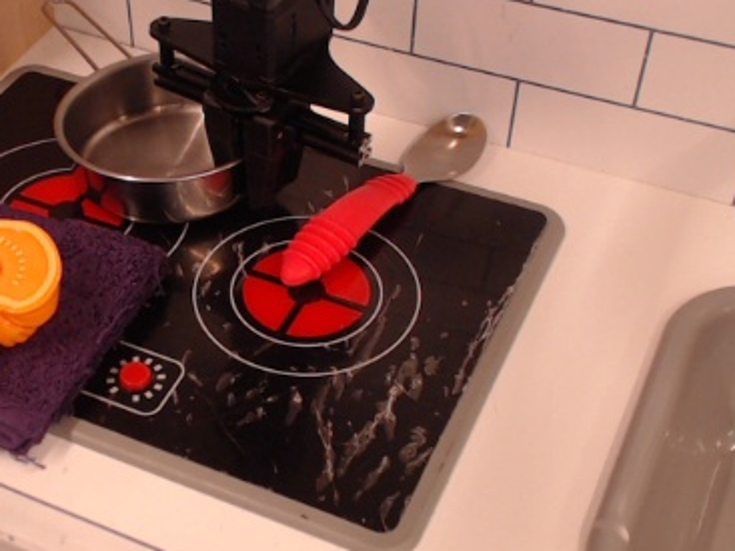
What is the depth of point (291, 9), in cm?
45.4
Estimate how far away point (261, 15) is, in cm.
44.5
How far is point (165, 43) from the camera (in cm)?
49.9
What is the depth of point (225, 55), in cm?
47.0
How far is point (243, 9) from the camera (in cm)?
44.8
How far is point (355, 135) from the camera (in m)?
0.47
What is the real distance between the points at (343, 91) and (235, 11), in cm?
5.1
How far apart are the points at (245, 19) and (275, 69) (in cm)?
2.3
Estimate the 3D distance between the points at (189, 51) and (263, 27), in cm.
4.6
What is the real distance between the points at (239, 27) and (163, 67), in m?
0.06
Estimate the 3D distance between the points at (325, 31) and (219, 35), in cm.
4.7
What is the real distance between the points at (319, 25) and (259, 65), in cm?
3.4
